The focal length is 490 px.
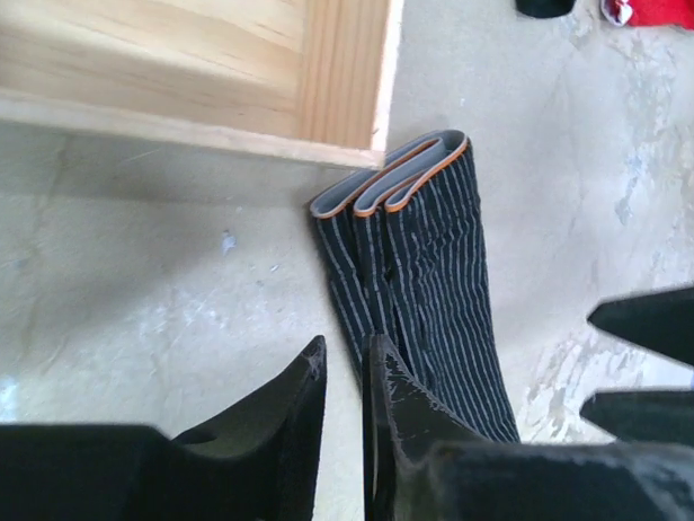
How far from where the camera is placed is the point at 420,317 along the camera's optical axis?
240 millimetres

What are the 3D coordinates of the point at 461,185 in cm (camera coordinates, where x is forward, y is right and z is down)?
(21.9, 5.3, -3.4)

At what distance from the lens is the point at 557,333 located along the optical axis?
0.359 meters

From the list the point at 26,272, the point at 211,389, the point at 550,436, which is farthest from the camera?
the point at 550,436

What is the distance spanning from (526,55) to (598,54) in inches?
3.34

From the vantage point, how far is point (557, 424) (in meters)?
0.395

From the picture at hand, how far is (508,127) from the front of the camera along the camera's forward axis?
26.8 centimetres

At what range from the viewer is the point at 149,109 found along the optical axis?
15.2 centimetres

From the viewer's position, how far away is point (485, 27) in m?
0.240

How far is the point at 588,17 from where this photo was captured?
0.294m

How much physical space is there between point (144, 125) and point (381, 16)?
0.079 metres

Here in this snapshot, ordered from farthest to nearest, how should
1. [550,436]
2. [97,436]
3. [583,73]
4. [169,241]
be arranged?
[550,436] → [583,73] → [169,241] → [97,436]

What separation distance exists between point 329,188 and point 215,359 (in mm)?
81

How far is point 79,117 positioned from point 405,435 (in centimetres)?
8.9

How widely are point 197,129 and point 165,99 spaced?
0.047 metres

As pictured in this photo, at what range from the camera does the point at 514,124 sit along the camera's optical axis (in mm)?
272

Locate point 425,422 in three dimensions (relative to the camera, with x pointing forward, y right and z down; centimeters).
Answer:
(8.2, 1.3, 2.8)

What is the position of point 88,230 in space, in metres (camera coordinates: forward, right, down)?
(0.153, -0.079, -0.009)

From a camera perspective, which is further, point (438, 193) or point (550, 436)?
point (550, 436)

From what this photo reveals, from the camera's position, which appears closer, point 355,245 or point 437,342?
point 355,245

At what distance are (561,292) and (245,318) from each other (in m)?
0.254

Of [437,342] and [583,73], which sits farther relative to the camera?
[583,73]

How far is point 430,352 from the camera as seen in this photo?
0.251 meters
